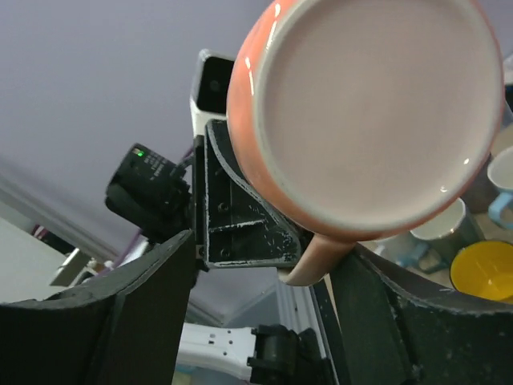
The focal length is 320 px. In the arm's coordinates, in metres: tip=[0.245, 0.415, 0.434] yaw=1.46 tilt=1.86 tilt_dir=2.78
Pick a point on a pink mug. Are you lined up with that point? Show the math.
Pink mug: at (365, 103)
Spot straight below the gripper: (284, 258)
Gap right in the image ≈ 0.068 m
Gap up in the image ≈ -0.031 m (measured parallel to the ground, though from here the point appears above the landing spot)
Image right, in the arm's axes = (cos(yaw), sin(yaw)) = (cos(1.46), sin(1.46)) = (0.111, 0.994)
Image up, in the arm's axes = (-sin(yaw), cos(yaw)) = (-0.994, 0.111)
Move = gap right * image right + gap up * image up = 0.068 * (0.111, 0.994) + (-0.031) * (-0.994, 0.111) = (0.038, 0.064) m
New position = tip + move = (0.245, 0.415) + (0.038, 0.064) = (0.283, 0.479) m
Length of the move = sqrt(0.038^2 + 0.064^2) = 0.074 m
Lined up (within 0.02 m)? 0.074 >= 0.02, so no
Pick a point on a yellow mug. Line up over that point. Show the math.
Yellow mug: at (482, 269)
Spot straight below the gripper: (284, 258)
Gap right in the image ≈ 0.092 m
Gap up in the image ≈ 0.204 m (measured parallel to the ground, though from here the point appears below the landing spot)
Image right, in the arm's axes = (cos(yaw), sin(yaw)) = (cos(1.46), sin(1.46)) = (0.111, 0.994)
Image up, in the arm's axes = (-sin(yaw), cos(yaw)) = (-0.994, 0.111)
Move = gap right * image right + gap up * image up = 0.092 * (0.111, 0.994) + 0.204 * (-0.994, 0.111) = (-0.193, 0.114) m
New position = tip + move = (0.245, 0.415) + (-0.193, 0.114) = (0.052, 0.529) m
Length of the move = sqrt((-0.193)^2 + 0.114^2) = 0.224 m
Already lined up (within 0.02 m)? 0.224 >= 0.02, so no
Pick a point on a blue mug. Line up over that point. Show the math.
Blue mug: at (501, 166)
Spot straight below the gripper: (284, 258)
Gap right in the image ≈ 0.197 m
Gap up in the image ≈ 0.284 m
Image right, in the arm's axes = (cos(yaw), sin(yaw)) = (cos(1.46), sin(1.46)) = (0.111, 0.994)
Image up, in the arm's axes = (-sin(yaw), cos(yaw)) = (-0.994, 0.111)
Move = gap right * image right + gap up * image up = 0.197 * (0.111, 0.994) + 0.284 * (-0.994, 0.111) = (-0.260, 0.227) m
New position = tip + move = (0.245, 0.415) + (-0.260, 0.227) = (-0.015, 0.642) m
Length of the move = sqrt((-0.260)^2 + 0.227^2) = 0.345 m
Already lined up (within 0.02 m)? 0.345 >= 0.02, so no
